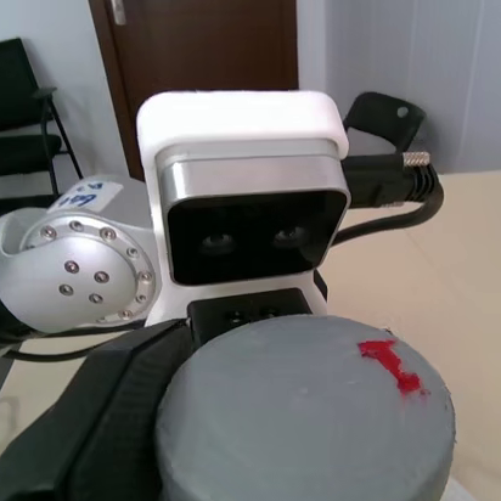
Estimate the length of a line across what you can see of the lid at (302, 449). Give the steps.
Real size ≈ 4.3 cm
Edge pixels: (158, 449), (452, 449)
Size in the image = 452 - 158 = 294 px
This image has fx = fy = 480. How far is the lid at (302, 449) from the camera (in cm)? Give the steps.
Distance from the camera = focal length × real size / size in the image = 480 × 4.3 / 294 = 7.0 cm
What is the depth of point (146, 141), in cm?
10.3
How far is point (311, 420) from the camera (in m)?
0.071
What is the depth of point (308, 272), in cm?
14.5
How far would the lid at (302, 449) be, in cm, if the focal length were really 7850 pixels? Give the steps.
Distance from the camera = focal length × real size / size in the image = 7850 × 4.3 / 294 = 114.8 cm
